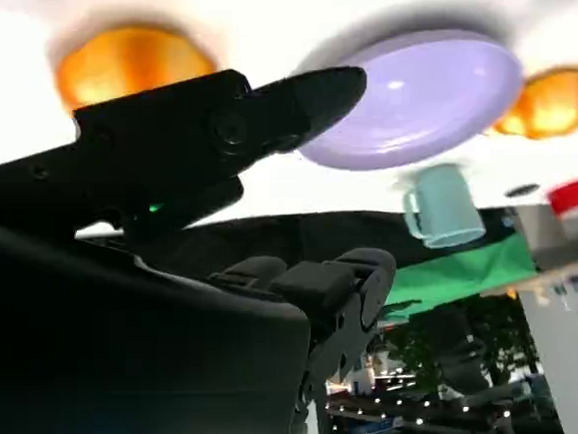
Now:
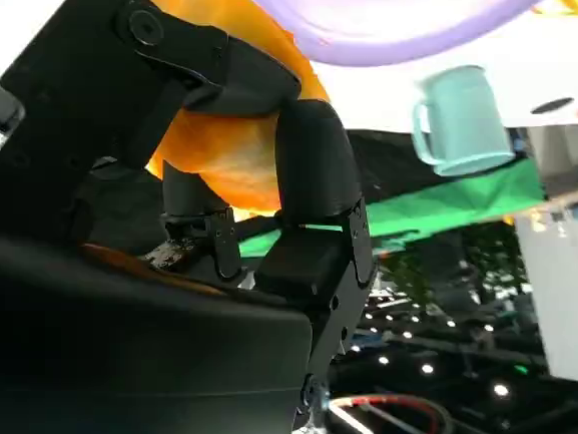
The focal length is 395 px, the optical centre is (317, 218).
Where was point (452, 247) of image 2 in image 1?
[458, 321]
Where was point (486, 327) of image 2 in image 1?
[504, 413]
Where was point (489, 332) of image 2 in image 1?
[507, 418]
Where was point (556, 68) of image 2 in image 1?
[515, 163]
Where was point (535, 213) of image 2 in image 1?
[538, 287]
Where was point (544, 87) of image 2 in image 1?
[510, 177]
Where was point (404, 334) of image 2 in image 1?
[416, 420]
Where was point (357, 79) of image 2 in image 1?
[362, 175]
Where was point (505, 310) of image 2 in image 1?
[522, 393]
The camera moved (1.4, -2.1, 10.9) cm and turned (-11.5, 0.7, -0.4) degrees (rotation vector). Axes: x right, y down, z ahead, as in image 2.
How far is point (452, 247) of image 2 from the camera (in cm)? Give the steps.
Match in image 1: (458, 321)
Lens distortion: small
Corrected for the turn = (458, 321) rotated by (11.5, -0.7, 0.4) degrees = (448, 240)
Disparity in y = 240 - 247 = -7 px, too small to triangulate
Depth ≈ 238.4 cm
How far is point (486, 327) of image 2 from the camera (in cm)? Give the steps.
Match in image 1: (504, 413)
Lens distortion: small
Corrected for the turn = (504, 413) rotated by (11.5, -0.7, 0.4) degrees = (484, 323)
Disparity in y = 323 - 327 = -4 px, too small to triangulate
Depth ≈ 431.4 cm
